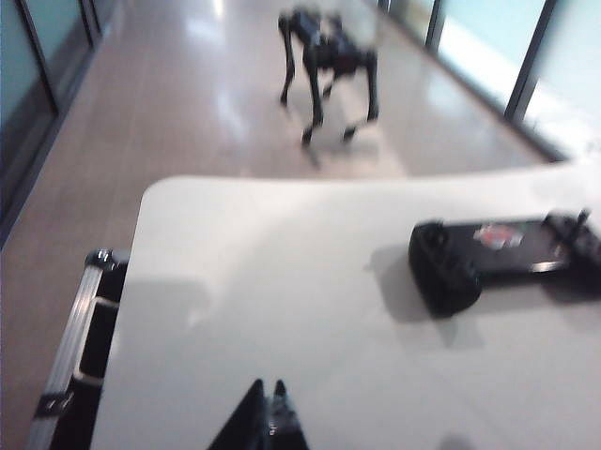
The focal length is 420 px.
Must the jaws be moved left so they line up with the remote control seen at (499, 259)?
no
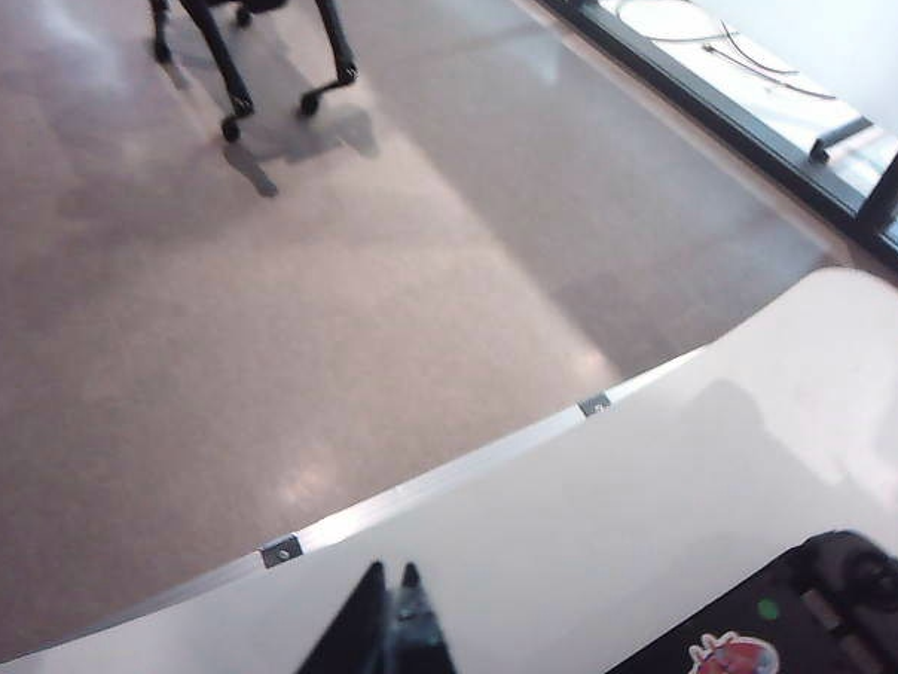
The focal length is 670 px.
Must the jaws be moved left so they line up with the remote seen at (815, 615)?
no
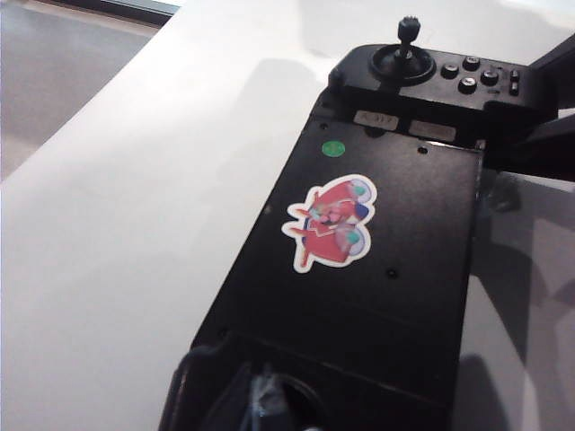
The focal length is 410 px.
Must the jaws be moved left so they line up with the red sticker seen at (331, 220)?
no
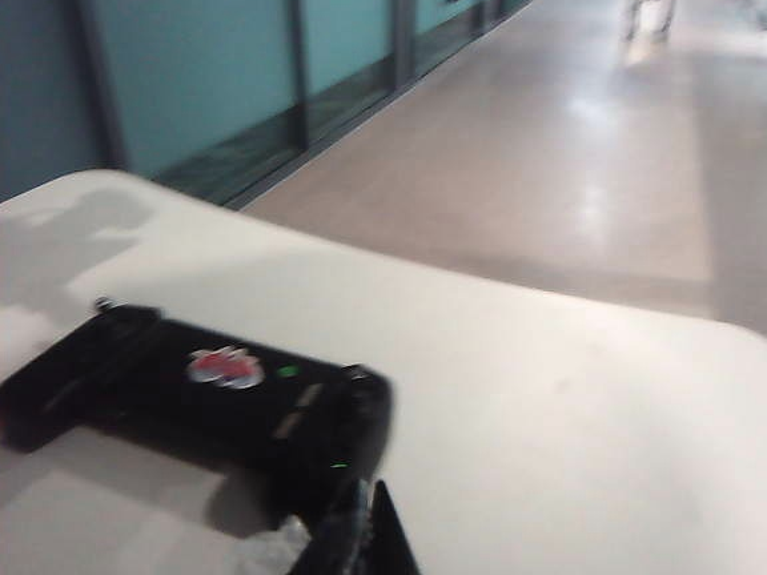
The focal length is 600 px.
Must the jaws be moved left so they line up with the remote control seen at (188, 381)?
yes
